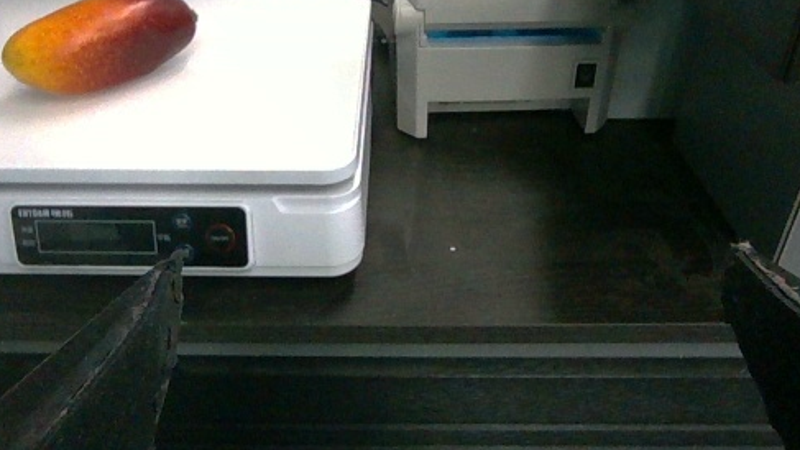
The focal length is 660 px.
How far is it from the fingertips to the scale located at <248, 181>? In m, please. Digits only.
0.265
How far is it from the fingertips to the mango located at <114, 36>? In m, please. Digits only.
0.362
